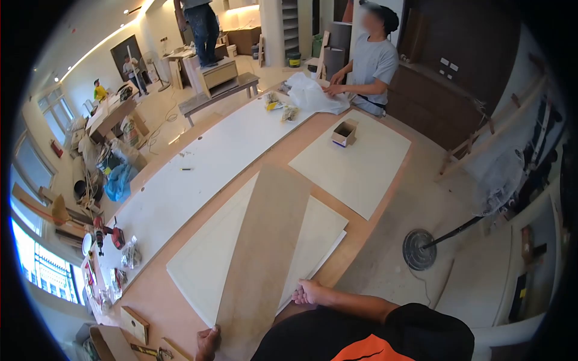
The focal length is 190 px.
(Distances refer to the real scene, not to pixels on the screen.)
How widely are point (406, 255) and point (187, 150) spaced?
78.48 inches

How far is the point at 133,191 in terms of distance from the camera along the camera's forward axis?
921 mm

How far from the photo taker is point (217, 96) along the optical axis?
2.091 meters

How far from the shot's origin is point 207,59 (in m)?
1.709

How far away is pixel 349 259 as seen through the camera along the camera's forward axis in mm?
698

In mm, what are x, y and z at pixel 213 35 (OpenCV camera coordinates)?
(-996, -1868, 1559)

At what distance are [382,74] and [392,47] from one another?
0.208m

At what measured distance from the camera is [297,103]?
1.114 metres

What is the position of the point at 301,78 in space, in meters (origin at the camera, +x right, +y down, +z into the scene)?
(0.053, -0.724, 1.094)

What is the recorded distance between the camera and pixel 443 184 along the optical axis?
1799mm

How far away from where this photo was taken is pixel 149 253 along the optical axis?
2.155 ft

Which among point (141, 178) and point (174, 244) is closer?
point (174, 244)

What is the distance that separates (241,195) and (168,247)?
448 millimetres

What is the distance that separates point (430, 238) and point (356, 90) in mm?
1579

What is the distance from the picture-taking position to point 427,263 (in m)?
1.344

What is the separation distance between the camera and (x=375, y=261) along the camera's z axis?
145.7cm

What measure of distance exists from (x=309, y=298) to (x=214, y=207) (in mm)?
575

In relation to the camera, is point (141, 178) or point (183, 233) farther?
point (141, 178)

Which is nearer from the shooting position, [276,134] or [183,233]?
[183,233]

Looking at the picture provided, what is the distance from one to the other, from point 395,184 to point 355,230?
38.2 cm

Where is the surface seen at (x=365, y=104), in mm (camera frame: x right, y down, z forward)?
(527, -596, 1196)
